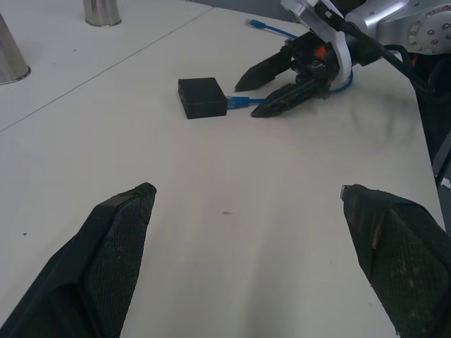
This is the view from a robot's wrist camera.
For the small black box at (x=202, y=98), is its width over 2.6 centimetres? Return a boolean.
True
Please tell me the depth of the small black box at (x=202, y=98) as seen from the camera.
29.1 centimetres.
